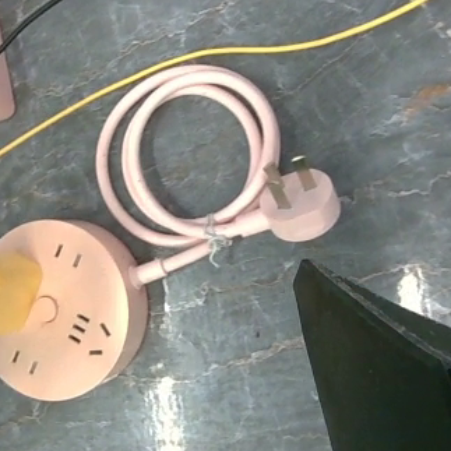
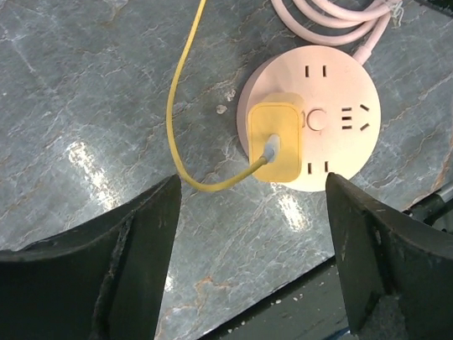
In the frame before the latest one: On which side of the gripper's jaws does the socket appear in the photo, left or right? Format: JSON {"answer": "left"}
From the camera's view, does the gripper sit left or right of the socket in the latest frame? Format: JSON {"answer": "left"}
